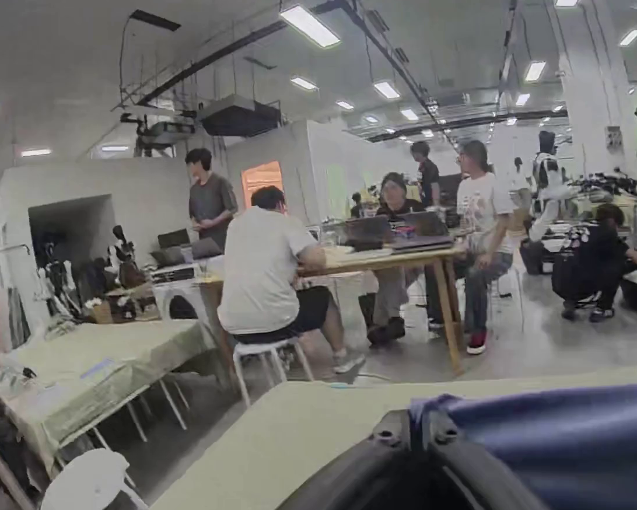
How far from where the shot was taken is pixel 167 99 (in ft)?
20.813

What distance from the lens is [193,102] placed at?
661.4 centimetres

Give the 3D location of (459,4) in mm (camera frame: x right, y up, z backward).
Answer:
(2352, 5005, -4901)

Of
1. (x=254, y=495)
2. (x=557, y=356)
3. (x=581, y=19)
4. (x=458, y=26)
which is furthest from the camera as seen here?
(x=458, y=26)

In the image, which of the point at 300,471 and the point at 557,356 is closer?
the point at 300,471

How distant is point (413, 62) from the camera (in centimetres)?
719.2

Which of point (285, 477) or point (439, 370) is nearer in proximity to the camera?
point (285, 477)

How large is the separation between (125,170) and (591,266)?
24.764 feet

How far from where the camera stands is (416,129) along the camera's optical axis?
7721 mm

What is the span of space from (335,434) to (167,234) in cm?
659.7

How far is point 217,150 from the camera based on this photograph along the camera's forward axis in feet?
24.581

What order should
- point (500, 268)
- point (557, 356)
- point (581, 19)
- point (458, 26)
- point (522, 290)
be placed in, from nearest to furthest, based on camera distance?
point (557, 356) < point (500, 268) < point (522, 290) < point (581, 19) < point (458, 26)

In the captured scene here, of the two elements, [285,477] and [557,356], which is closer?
[285,477]

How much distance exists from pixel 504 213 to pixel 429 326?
1.056 metres

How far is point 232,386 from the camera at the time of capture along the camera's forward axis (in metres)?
1.977

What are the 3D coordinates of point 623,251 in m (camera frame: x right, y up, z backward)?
(1.967, 0.058, -1.522)

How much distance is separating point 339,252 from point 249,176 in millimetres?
6156

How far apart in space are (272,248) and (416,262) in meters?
0.715

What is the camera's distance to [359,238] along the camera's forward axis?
2055 millimetres

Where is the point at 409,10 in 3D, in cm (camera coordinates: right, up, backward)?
(145.3, 497.3, -538.0)

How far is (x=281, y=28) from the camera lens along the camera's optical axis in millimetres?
3882

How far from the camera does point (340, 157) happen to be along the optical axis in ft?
24.915

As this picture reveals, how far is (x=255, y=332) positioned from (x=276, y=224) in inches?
21.77
